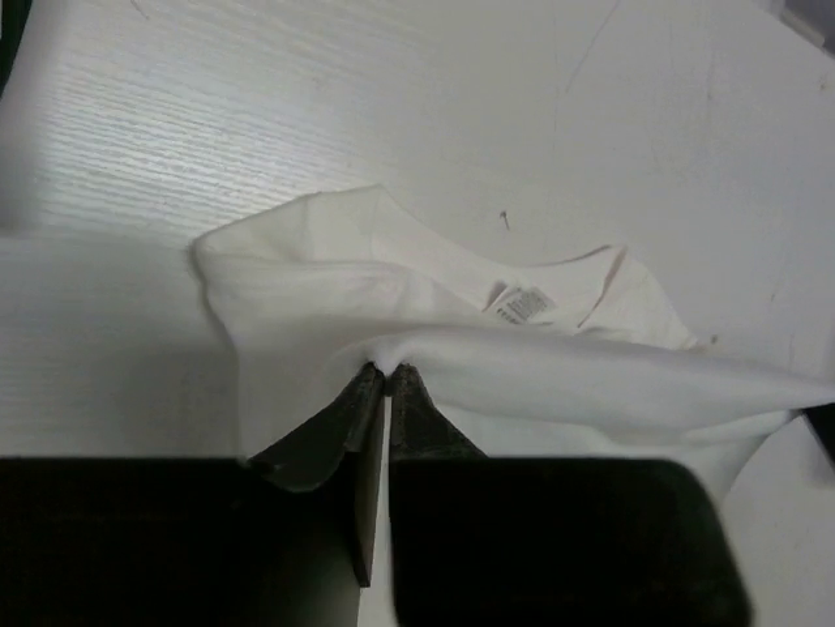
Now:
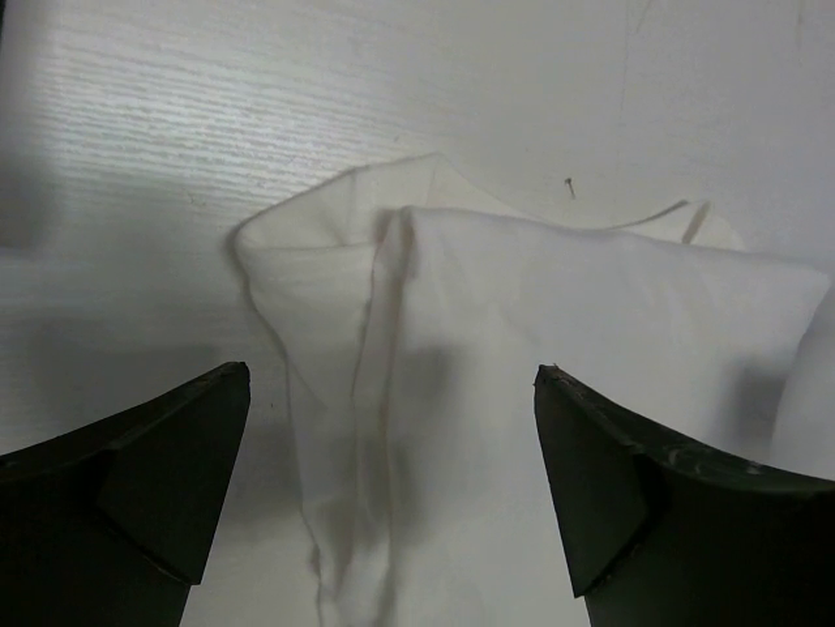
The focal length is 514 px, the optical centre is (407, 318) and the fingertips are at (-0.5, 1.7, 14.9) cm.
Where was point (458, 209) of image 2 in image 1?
[398, 236]
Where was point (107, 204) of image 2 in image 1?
[90, 197]
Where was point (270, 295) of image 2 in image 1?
[224, 296]
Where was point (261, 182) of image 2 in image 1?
[228, 191]
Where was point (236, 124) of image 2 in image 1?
[210, 141]
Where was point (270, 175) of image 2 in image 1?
[236, 186]
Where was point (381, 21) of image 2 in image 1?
[342, 67]
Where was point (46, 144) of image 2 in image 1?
[43, 143]
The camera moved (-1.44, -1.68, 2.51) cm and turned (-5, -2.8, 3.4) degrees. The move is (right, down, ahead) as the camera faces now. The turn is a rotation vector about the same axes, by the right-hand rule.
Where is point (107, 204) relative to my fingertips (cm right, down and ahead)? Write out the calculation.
In image 1: (90, 197)
Lens distortion: small
Without the rotation = (90, 197) rotated by (5, 2.8, -3.4) degrees = (109, 171)
Parallax in y = 171 - 204 = -33 px
Pixels from centre = 171 - 318 = -147 px
Depth = (focal length * move down - pixels from centre * move ahead) / parallax = (514 * (-1.68) - (-147) * 2.51) / (-33) = (-863.52 - (-368.97)) / (-33) = -494.55 / (-33) = 15.0 cm
Right of the camera ≈ -8.9 cm
Down from the camera ≈ -3.4 cm
From the fingertips = (right, down, depth) - fingertips = (-8.9, -3.4, 15.0) - (-0.5, 1.7, 14.9) = (-8.4, -5.1, 0.1) cm
Would the fingertips close on that exact spot? no
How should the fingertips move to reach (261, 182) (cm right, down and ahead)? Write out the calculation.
In image 1: (228, 191)
Lens distortion: small
Without the rotation = (228, 191) rotated by (5, 2.8, -3.4) degrees = (243, 155)
Parallax in y = 155 - 182 = -27 px
Pixels from centre = 155 - 318 = -163 px
Depth = (focal length * move down - pixels from centre * move ahead) / parallax = (514 * (-1.68) - (-163) * 2.51) / (-27) = (-863.52 - (-409.13)) / (-27) = -454.39 / (-27) = 16.8 cm
Right of the camera = (x - centre x) * depth / focal length = (261 - 407) * 16.8 / 514 = -4.8 cm
Down from the camera = (y - centre y) * depth / focal length = (182 - 318) * 16.8 / 514 = -4.4 cm
From the fingertips = (right, down, depth) - fingertips = (-4.8, -4.4, 16.8) - (-0.5, 1.7, 14.9) = (-4.3, -6.1, 1.9) cm
Would the fingertips close on that exact spot? no
